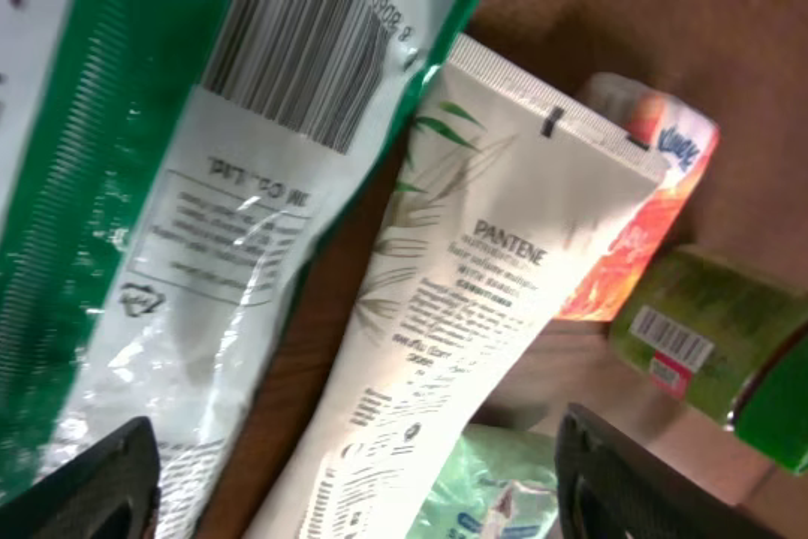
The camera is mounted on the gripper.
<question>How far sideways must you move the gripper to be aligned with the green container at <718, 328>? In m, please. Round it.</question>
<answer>From here, 0.16 m to the right.</answer>
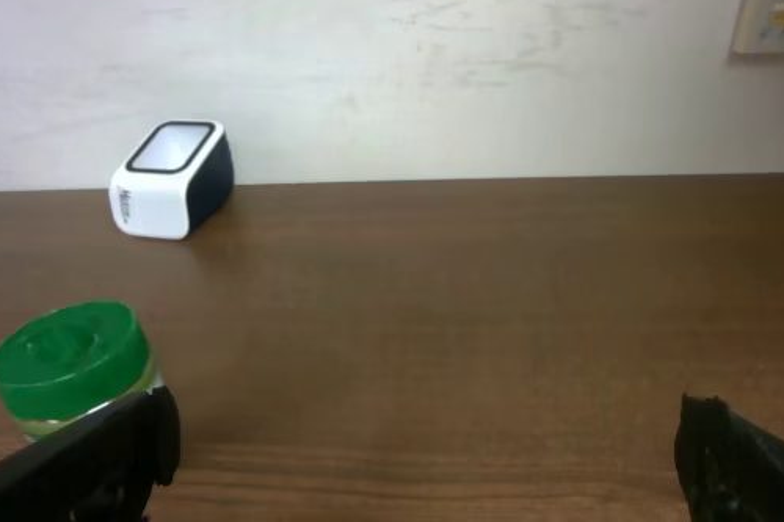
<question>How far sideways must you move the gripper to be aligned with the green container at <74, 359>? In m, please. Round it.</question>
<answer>From here, 0.16 m to the left.</answer>
